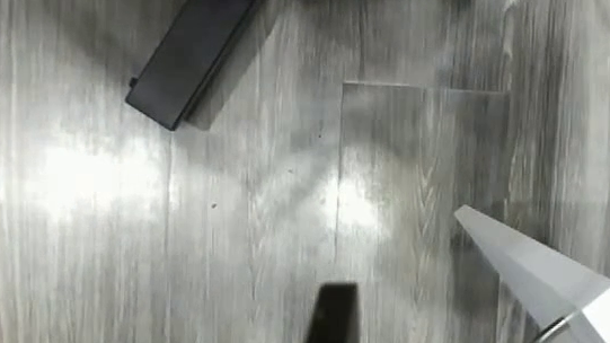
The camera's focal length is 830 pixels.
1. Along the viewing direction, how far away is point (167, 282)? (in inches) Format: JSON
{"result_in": 46}
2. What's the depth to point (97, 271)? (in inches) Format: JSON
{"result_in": 46}
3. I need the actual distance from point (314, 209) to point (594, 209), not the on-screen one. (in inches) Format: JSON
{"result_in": 16}
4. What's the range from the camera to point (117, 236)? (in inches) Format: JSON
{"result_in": 46}
